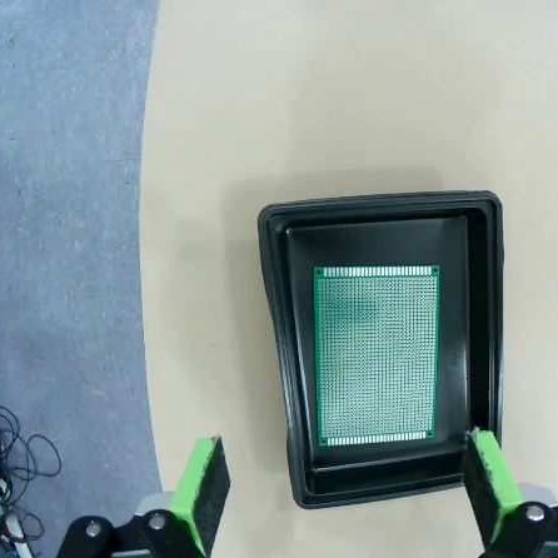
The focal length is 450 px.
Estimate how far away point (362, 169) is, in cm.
26.6
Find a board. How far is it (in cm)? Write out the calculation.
Position in the image: (377, 354)
Opposite edges: (315, 356), (436, 354)
Apparent span = sqrt((436 - 315)**2 + (356 - 354)**2) = 121 px
True span ~ 7.9 cm
Depth = focal length * true span / apparent span = 450 * 7.9 / 121 = 29.4 cm
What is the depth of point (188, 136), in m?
0.249
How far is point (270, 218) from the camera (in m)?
0.231
